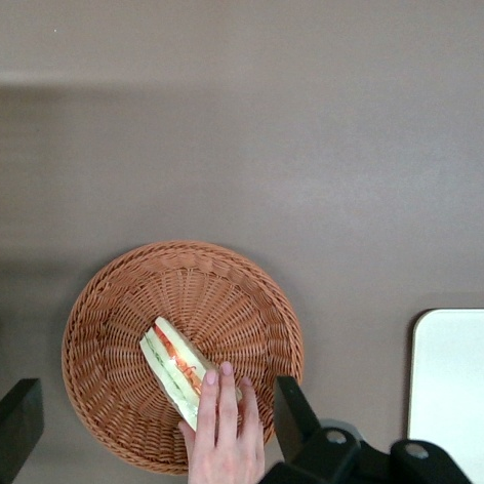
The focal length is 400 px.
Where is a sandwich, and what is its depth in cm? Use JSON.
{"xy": [176, 370], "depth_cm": 45.0}
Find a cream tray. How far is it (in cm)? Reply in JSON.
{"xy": [478, 395], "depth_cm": 52.9}
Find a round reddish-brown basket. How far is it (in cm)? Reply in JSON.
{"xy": [108, 327], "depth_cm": 52.3}
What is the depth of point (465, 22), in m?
0.485
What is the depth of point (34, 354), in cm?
54.1
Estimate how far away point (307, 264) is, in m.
0.520
